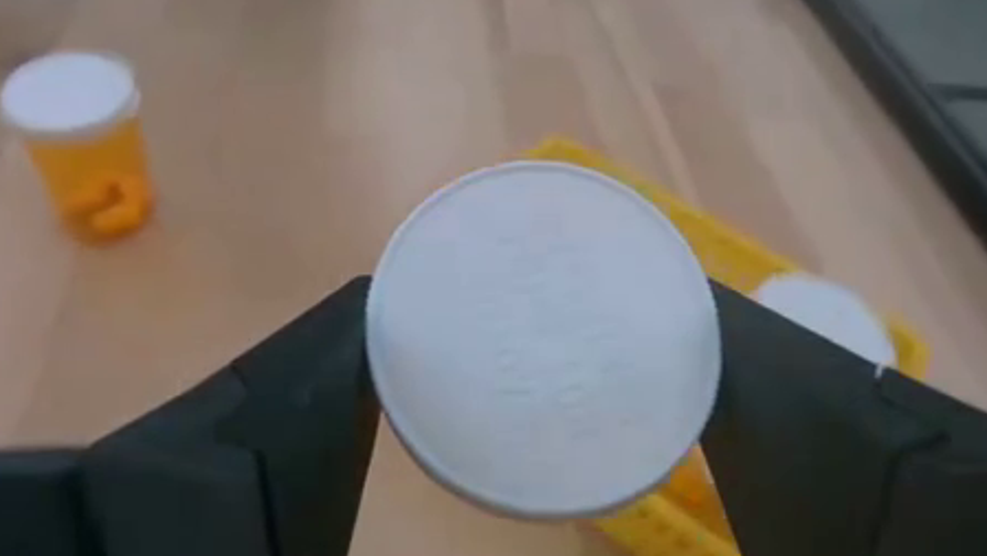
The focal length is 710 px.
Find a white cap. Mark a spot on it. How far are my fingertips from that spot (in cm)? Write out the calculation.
Where the fingertips would meet: at (524, 329), depth ≈ 10.9 cm
White cap: at (544, 354), depth ≈ 8.4 cm
Ahead = object depth - fingertip depth = 8.4 - 10.9 = -2.5 cm
Right of the fingertips ≈ 0.0 cm
Down from the fingertips ≈ -0.1 cm
Straight-line distance = sqrt(ahead^2 + right^2 + down^2) = sqrt((-2.5)^2 + 0.0^2 + (-0.1)^2) = 2.5 cm
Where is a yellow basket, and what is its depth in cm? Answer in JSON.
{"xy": [671, 530], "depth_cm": 19.6}
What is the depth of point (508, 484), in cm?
7.9
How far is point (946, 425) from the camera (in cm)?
6.5
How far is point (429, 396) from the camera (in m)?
0.082
